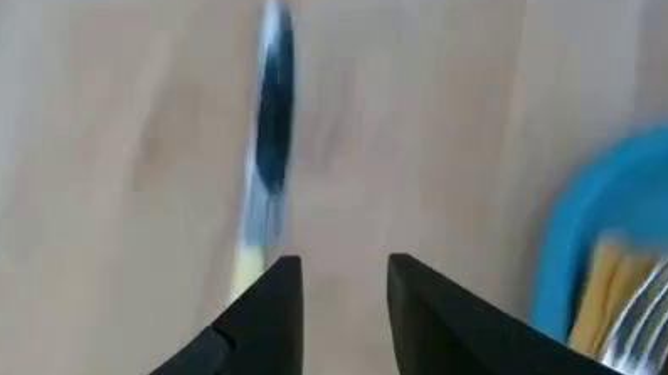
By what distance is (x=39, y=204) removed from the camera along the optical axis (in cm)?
21.1

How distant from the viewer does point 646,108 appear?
0.227m

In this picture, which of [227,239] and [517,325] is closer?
[517,325]

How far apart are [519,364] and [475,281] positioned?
0.148 meters

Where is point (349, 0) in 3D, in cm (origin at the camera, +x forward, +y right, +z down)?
(23.7, 0.6, -8.2)

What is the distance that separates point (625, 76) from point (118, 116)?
210mm

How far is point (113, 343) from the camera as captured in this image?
0.653 ft

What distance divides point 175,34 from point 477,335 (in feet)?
0.660

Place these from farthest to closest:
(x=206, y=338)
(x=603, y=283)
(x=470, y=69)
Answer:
(x=470, y=69) > (x=603, y=283) > (x=206, y=338)

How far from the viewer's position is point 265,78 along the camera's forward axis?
227mm

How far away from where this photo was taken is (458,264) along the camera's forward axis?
21.0 cm

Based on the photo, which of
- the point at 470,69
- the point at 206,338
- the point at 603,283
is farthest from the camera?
the point at 470,69

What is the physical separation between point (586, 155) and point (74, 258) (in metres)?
0.205

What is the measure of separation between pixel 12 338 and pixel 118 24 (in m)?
0.138

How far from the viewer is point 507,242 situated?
0.698ft

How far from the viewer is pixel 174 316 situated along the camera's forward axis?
20.2 centimetres

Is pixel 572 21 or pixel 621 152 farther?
pixel 572 21

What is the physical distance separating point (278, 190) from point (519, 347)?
0.154 m

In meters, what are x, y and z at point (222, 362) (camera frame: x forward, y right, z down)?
(0.064, -0.013, 0.021)

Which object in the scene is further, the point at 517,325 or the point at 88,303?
the point at 88,303

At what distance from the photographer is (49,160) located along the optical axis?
0.216m

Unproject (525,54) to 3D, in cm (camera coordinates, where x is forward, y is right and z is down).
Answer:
(23.3, 7.9, -5.6)

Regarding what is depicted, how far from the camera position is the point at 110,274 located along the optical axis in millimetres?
205
